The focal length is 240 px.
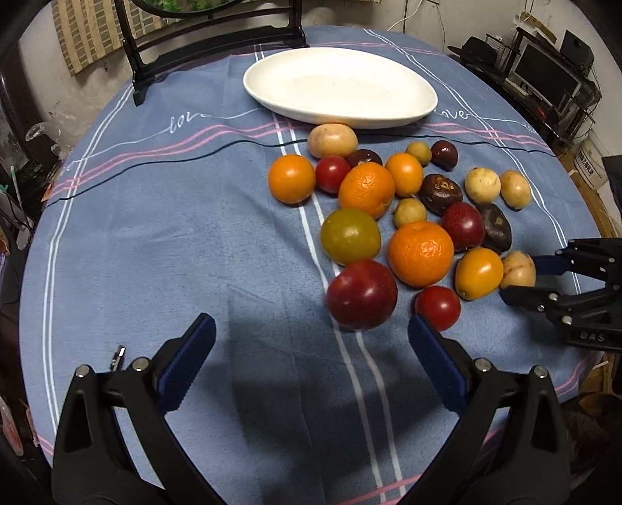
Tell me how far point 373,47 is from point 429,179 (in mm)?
419

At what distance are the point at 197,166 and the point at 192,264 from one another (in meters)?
0.11

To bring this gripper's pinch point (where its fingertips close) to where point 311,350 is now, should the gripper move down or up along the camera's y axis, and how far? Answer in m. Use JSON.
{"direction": "down", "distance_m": 0.029}

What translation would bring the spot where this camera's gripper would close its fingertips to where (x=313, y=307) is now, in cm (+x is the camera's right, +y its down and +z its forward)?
(0.2, 0.5, 1.9)

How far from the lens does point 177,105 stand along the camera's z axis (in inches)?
10.54

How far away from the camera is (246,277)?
0.16 m

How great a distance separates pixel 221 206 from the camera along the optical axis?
0.18 meters

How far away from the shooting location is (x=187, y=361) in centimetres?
7.7

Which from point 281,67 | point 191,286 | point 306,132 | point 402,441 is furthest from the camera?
point 281,67

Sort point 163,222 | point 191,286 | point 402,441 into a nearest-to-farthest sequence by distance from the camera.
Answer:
point 402,441 < point 191,286 < point 163,222

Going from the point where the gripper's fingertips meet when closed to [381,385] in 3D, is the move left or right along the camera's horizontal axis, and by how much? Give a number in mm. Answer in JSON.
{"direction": "right", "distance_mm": 43}

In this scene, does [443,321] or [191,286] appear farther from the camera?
[191,286]

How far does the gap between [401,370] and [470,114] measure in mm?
378

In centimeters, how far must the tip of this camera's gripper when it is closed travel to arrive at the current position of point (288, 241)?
5.8

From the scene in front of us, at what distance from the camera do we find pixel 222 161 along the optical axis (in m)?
0.21

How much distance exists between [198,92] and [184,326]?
0.34m

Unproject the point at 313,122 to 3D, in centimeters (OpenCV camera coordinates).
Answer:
(0.3, -12.0, 21.0)

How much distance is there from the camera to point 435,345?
8.0cm

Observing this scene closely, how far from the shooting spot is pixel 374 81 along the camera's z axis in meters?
0.29

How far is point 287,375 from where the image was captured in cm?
12.8

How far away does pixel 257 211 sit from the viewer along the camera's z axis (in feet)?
0.60

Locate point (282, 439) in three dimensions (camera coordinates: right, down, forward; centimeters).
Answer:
(-1.7, 11.4, 10.6)

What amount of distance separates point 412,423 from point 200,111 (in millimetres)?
381

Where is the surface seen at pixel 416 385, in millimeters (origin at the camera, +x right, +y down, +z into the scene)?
(67, 88, 122)

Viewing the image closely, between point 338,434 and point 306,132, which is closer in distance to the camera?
point 338,434

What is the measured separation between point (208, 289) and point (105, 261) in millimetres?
118

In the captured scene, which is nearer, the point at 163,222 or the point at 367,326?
the point at 367,326
